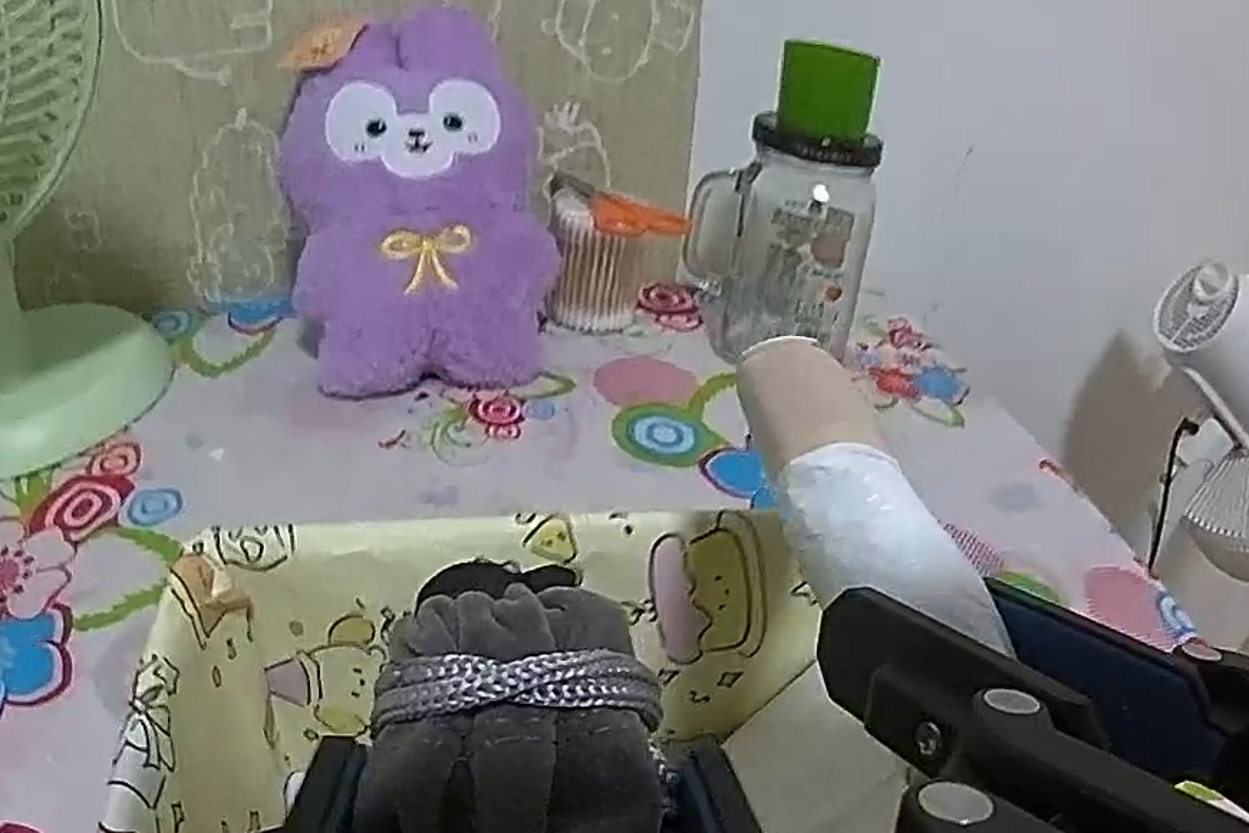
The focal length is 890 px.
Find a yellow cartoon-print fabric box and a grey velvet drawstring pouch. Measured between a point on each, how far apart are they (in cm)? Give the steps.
Yellow cartoon-print fabric box: at (221, 624), depth ≈ 20.4 cm
Grey velvet drawstring pouch: at (508, 825), depth ≈ 9.9 cm
Gap across the image ≈ 7.1 cm
Depth gap = 20.4 − 9.9 = 10.5 cm
Total distance = √(gap across the image² + depth gap²) = √(7.1² + 10.5²) = 12.7 cm
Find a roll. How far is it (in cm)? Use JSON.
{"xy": [839, 480], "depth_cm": 14.9}
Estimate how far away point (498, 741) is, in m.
0.10
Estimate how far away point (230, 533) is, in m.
0.20
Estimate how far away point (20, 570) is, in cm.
33.8
